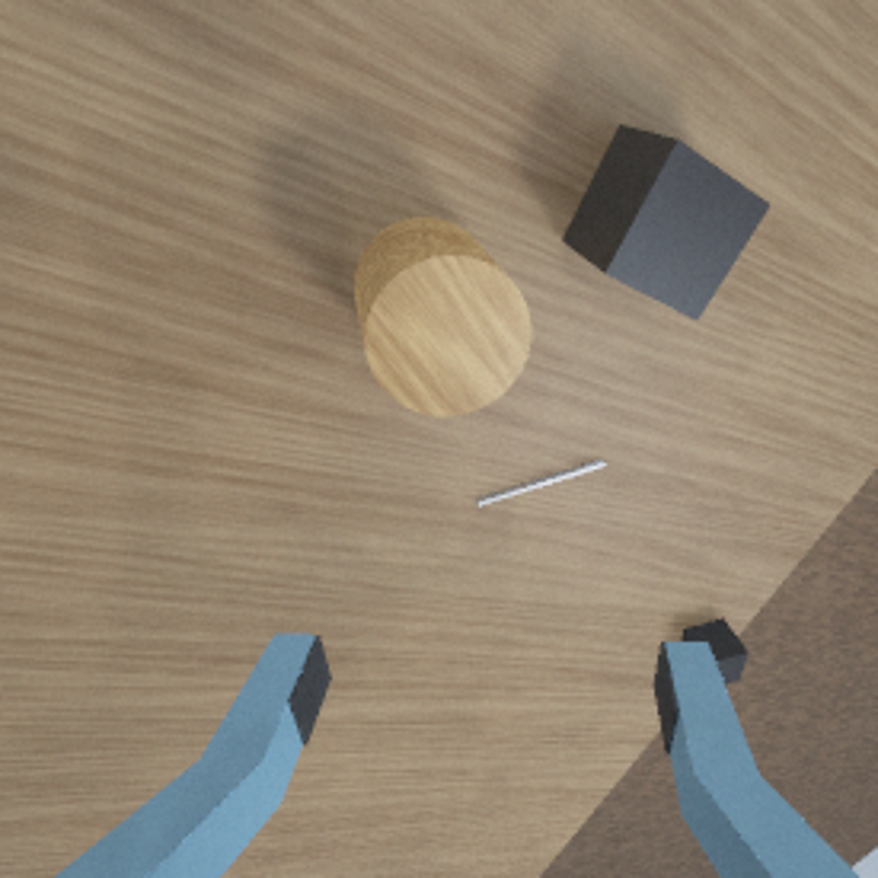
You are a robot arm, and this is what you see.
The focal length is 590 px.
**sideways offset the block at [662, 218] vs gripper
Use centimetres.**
Approximately 4.3 centimetres right.

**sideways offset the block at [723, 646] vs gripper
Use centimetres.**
Approximately 11.8 centimetres right.

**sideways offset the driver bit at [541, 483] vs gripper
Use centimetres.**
Approximately 1.0 centimetres right.

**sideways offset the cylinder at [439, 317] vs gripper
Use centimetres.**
Approximately 1.8 centimetres left.

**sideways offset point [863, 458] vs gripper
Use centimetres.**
Approximately 17.9 centimetres right.

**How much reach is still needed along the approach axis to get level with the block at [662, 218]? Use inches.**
Around 3.9 inches forward.

